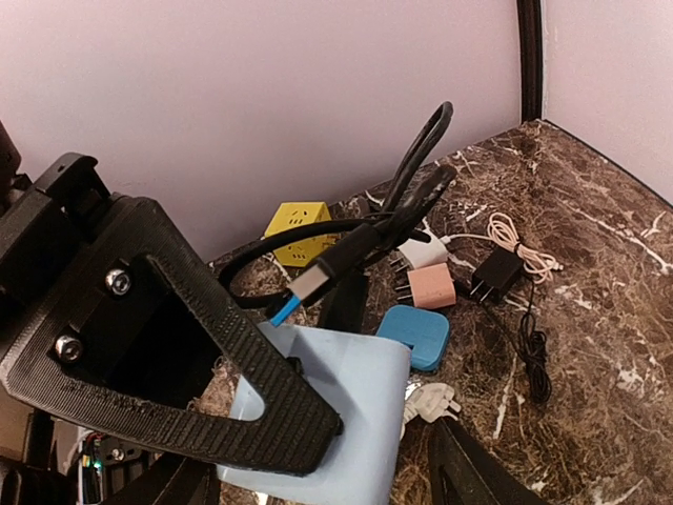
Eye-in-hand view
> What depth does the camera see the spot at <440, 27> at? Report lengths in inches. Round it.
~17 inches.
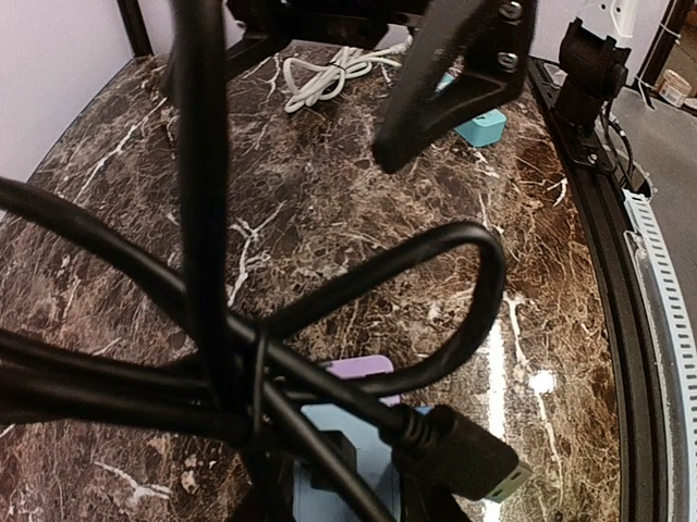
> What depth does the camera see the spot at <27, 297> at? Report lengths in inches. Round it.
~12 inches.
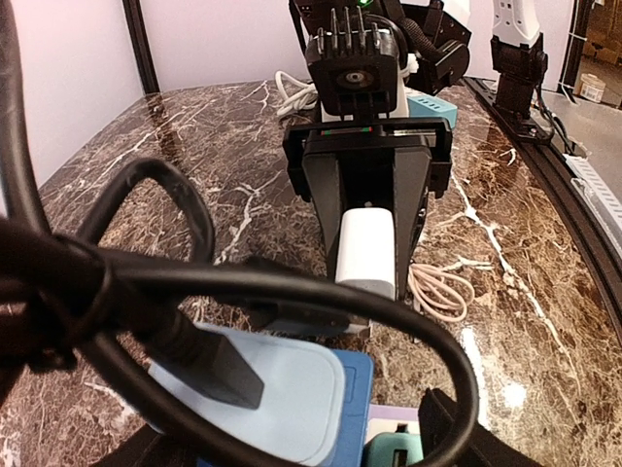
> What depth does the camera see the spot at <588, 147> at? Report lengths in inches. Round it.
~15 inches.
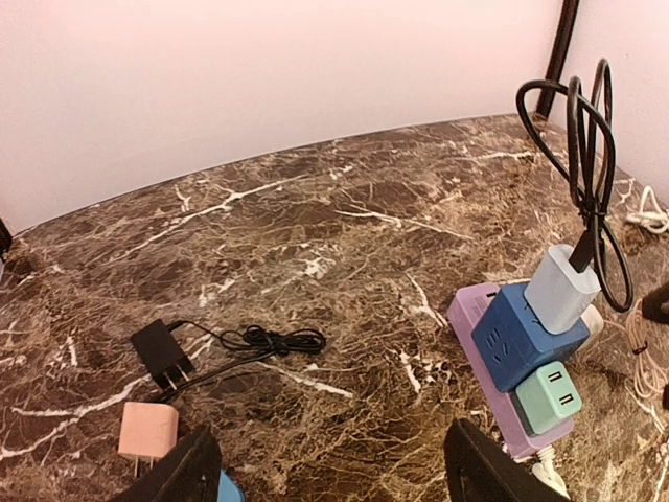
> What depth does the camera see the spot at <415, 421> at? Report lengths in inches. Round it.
~10 inches.
